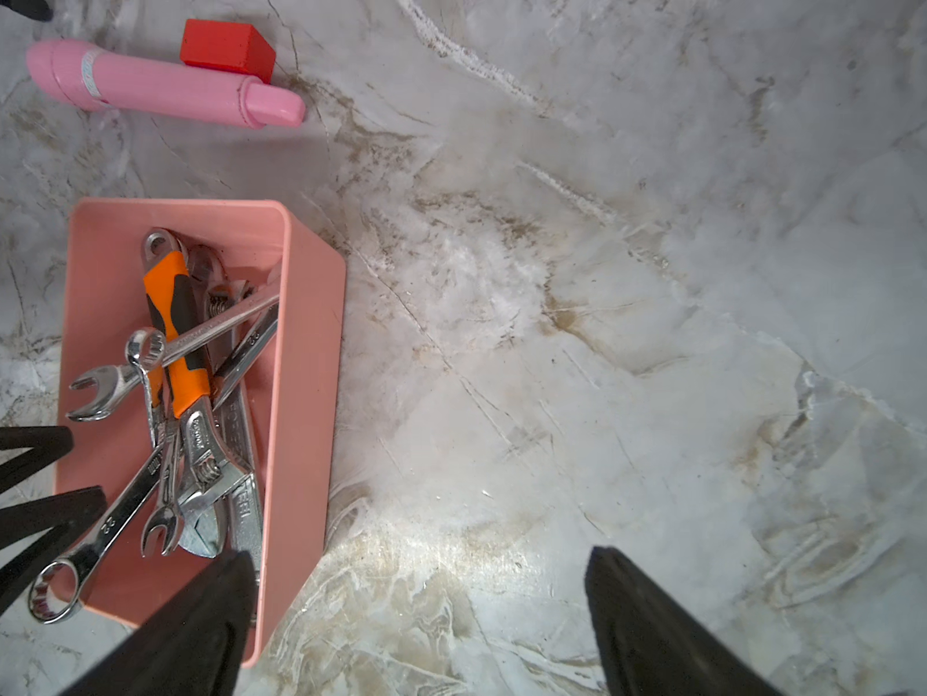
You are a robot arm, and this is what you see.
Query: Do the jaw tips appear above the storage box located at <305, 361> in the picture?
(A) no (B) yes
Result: A
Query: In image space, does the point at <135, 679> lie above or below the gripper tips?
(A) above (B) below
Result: B
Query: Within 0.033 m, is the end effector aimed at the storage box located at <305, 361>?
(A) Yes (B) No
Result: B
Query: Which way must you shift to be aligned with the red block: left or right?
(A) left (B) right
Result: A
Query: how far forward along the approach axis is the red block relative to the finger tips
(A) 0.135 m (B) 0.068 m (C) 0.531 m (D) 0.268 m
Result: D
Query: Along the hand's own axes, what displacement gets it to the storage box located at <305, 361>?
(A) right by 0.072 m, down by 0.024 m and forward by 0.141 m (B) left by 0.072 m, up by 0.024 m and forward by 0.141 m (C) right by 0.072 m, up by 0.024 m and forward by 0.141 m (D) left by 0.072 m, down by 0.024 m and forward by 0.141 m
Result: D
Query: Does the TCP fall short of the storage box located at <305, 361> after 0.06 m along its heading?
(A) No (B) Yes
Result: B
